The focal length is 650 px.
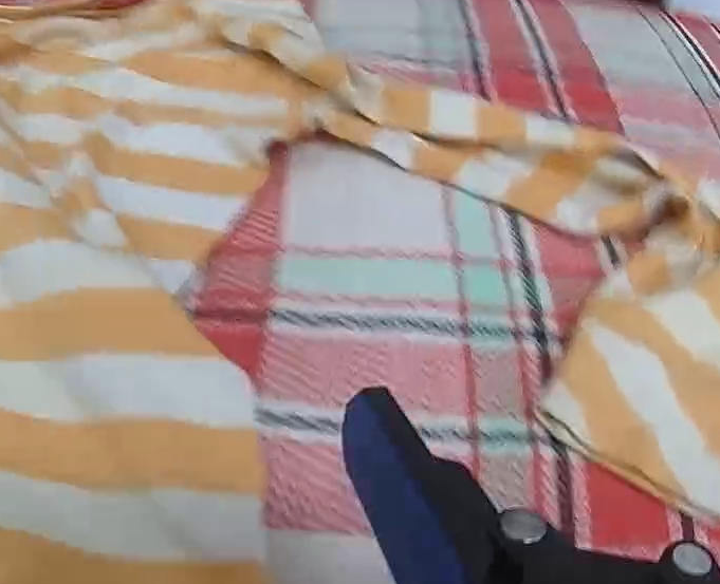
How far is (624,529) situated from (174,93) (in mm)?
342

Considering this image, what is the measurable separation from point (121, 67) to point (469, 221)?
0.858ft

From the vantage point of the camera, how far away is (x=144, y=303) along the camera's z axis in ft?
0.89

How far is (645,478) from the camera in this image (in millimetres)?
231

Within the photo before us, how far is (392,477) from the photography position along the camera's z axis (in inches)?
3.92

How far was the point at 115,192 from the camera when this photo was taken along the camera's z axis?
0.32 meters

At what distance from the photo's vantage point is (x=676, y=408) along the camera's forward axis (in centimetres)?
25.3

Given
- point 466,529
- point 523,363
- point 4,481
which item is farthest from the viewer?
point 523,363

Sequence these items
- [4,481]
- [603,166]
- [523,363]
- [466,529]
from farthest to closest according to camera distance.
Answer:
1. [603,166]
2. [523,363]
3. [4,481]
4. [466,529]

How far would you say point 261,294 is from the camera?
0.28 meters

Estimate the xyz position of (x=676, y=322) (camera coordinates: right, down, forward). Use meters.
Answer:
(0.154, 0.017, 0.285)

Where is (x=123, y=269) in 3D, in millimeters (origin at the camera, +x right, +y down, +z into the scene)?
(-108, -10, 283)

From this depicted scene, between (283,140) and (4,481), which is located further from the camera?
(283,140)

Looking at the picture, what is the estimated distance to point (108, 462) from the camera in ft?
0.72

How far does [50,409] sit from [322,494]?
11.1cm

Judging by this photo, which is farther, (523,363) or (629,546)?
(523,363)

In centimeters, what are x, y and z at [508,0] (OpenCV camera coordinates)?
(14.1, -23.8, 51.2)

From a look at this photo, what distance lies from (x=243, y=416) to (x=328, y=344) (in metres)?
0.05

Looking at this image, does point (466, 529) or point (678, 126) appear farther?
point (678, 126)

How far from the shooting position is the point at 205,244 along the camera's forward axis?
30.0 centimetres

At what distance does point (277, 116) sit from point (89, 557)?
0.26 meters

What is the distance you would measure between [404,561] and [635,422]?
19.0 cm

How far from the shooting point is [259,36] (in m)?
0.38
